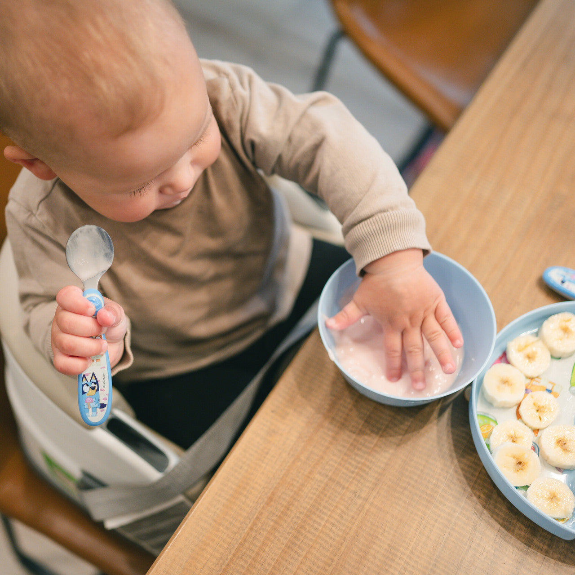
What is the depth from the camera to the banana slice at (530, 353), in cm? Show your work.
Edges: (506, 356), (550, 356)
Actual span across the line of sight ~ 4.8 cm
Span in the image = 550 - 506 = 44 px
Focal length ~ 470 px
Distance from the camera = focal length * actual span / span in the image = 470 * 4.8 / 44 = 51.3 cm
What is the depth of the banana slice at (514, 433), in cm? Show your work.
Edges: (490, 436), (533, 436)
Actual span across the line of sight ~ 4.4 cm
Span in the image = 533 - 490 = 43 px
Distance from the camera = focal length * actual span / span in the image = 470 * 4.4 / 43 = 48.1 cm
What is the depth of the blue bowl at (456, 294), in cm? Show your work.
Edges: (318, 328), (495, 328)
Actual span across the line of sight ~ 20.4 cm
Span in the image = 495 - 318 = 177 px
Distance from the camera = focal length * actual span / span in the image = 470 * 20.4 / 177 = 54.2 cm
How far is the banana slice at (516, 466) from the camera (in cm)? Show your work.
Edges: (494, 461), (539, 461)
Actual span across the line of sight ~ 4.4 cm
Span in the image = 539 - 494 = 45 px
Distance from the camera = focal length * actual span / span in the image = 470 * 4.4 / 45 = 46.0 cm
